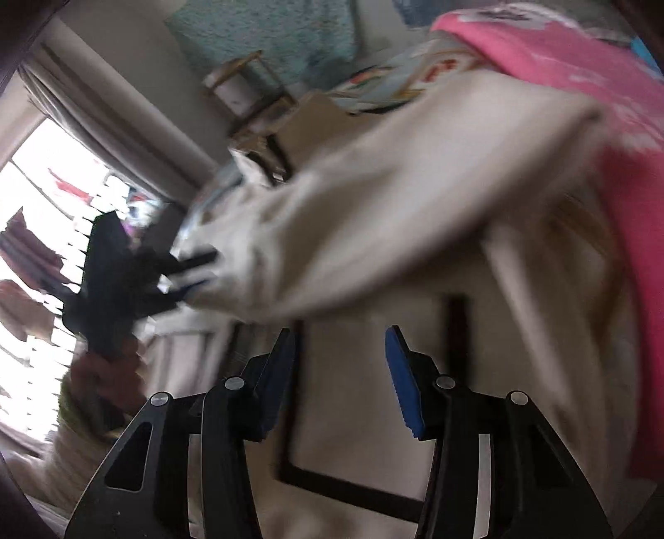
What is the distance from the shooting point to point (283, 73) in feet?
4.56

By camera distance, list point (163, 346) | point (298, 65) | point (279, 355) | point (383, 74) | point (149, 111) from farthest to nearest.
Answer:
point (298, 65)
point (149, 111)
point (383, 74)
point (163, 346)
point (279, 355)

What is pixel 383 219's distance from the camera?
16.8cm

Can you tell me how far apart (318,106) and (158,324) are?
38.5 cm

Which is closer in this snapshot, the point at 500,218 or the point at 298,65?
the point at 500,218

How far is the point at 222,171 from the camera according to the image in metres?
0.56

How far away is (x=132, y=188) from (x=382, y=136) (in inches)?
71.76

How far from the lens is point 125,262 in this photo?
162 millimetres

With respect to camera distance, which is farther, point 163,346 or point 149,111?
point 149,111

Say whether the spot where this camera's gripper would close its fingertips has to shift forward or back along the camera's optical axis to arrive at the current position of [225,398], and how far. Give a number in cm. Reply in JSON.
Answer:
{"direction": "back", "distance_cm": 6.1}

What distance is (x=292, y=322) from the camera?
192 millimetres

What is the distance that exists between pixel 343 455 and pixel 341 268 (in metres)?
0.12

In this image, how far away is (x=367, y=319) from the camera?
157 millimetres

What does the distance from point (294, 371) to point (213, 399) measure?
0.353ft

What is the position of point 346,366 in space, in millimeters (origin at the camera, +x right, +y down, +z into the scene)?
(6, 58, 151)

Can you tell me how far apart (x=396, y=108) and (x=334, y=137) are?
0.299 feet

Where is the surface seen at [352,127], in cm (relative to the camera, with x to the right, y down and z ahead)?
(1.8, -18.4, 28.8)

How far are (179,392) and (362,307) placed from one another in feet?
0.79

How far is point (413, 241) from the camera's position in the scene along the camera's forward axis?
0.15 m

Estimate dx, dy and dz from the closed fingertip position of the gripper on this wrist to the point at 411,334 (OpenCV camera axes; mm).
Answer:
(40, -2, 5)

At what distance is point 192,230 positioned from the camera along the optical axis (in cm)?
40.4

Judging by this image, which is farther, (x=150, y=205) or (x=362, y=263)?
(x=150, y=205)

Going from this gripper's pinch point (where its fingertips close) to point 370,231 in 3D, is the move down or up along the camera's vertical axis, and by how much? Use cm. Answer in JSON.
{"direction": "up", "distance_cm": 6.4}

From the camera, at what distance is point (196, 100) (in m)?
1.30

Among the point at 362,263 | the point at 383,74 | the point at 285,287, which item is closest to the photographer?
the point at 362,263

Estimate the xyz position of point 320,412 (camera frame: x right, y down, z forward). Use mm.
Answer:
(-11, 88, 144)

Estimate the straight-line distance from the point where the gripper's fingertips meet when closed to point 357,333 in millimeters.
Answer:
31
